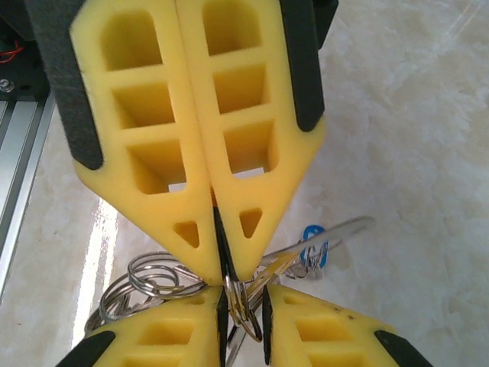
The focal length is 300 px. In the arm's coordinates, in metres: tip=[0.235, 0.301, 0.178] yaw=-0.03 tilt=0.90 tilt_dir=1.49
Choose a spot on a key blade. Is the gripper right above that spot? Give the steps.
Key blade: pixel (348, 226)
Going straight down, the gripper lands at: (246, 300)
Gap right in the image ≈ 0.106 m
Gap up in the image ≈ 0.079 m
Image right, in the arm's axes = (cos(yaw), sin(yaw)) = (cos(-0.03), sin(-0.03)) = (1.000, -0.030)
Image up, in the arm's axes = (-sin(yaw), cos(yaw)) = (0.030, 1.000)
Move = gap right × image right + gap up × image up = 0.106 × (1.000, -0.030) + 0.079 × (0.030, 1.000) = (0.108, 0.076) m
Target = tip + move = (0.235, 0.301) + (0.108, 0.076) = (0.343, 0.377) m
Length of the move = √(0.108² + 0.076²) = 0.132 m
Lined up (within 0.02 m)? 0.132 ≥ 0.02, so no
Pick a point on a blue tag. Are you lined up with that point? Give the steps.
Blue tag: pixel (312, 228)
Going straight down, the gripper lands at: (246, 300)
Gap right in the image ≈ 0.072 m
Gap up in the image ≈ 0.076 m
Image right, in the arm's axes = (cos(yaw), sin(yaw)) = (cos(-0.03), sin(-0.03)) = (1.000, -0.030)
Image up, in the arm's axes = (-sin(yaw), cos(yaw)) = (0.030, 1.000)
Move = gap right × image right + gap up × image up = 0.072 × (1.000, -0.030) + 0.076 × (0.030, 1.000) = (0.074, 0.074) m
Target = tip + move = (0.235, 0.301) + (0.074, 0.074) = (0.309, 0.375) m
Length of the move = √(0.074² + 0.074²) = 0.105 m
Lined up (within 0.02 m)? 0.105 ≥ 0.02, so no
